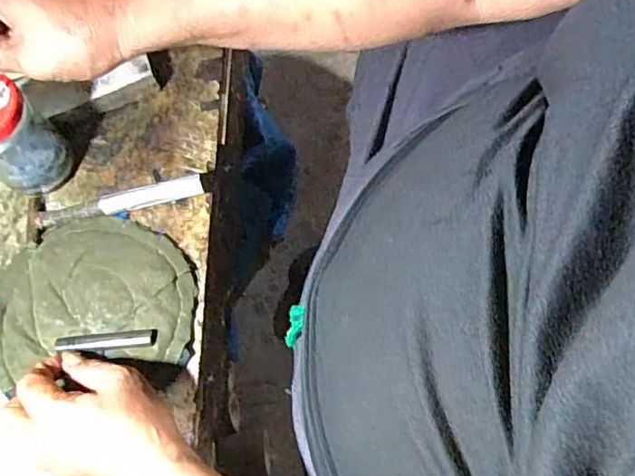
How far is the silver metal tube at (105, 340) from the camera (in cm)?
43.9
